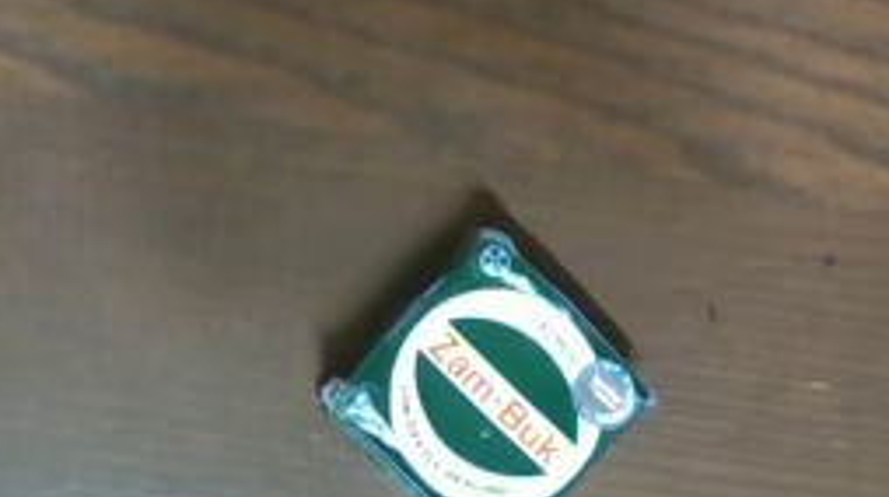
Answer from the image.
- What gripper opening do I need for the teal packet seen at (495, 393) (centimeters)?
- 6.2 centimeters
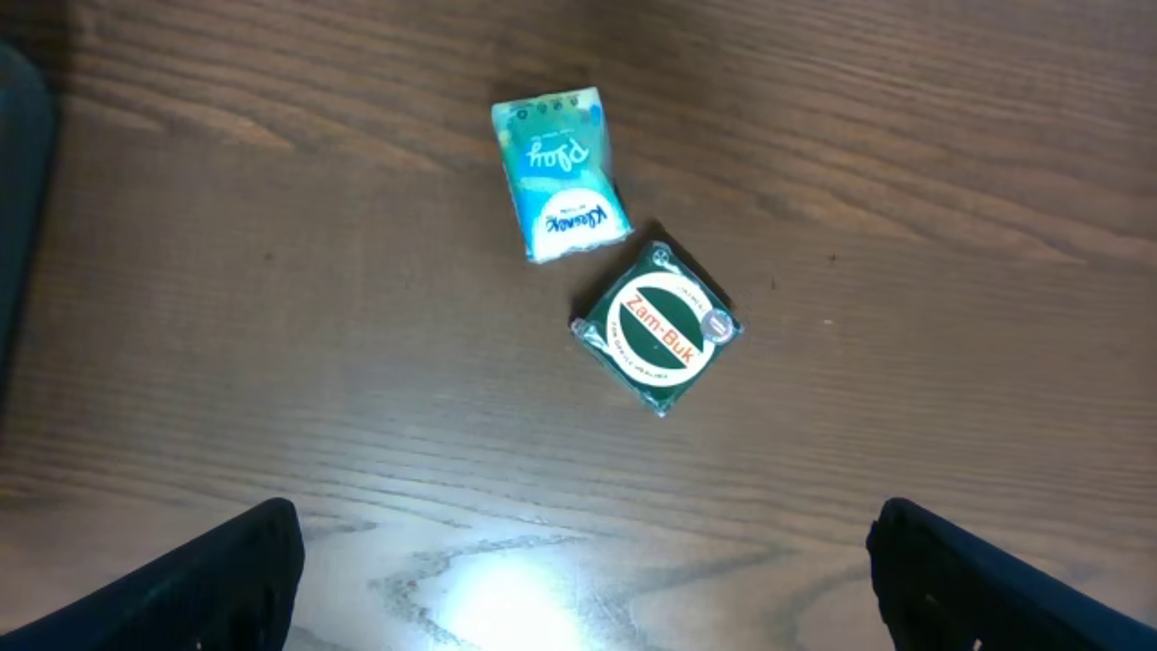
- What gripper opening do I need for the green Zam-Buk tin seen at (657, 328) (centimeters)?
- 6.1 centimeters
